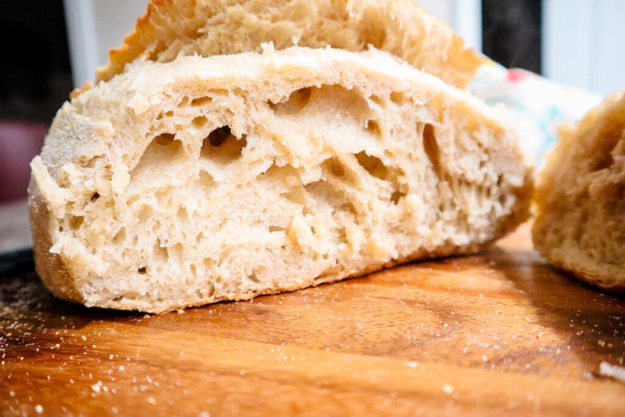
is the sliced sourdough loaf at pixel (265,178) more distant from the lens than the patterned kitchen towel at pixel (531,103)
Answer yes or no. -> No.
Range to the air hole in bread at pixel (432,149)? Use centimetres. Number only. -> 22.9
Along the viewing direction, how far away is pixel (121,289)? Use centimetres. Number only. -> 18.9
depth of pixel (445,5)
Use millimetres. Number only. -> 422
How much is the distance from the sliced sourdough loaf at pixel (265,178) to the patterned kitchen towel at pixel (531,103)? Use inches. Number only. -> 7.8
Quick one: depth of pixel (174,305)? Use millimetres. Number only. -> 196
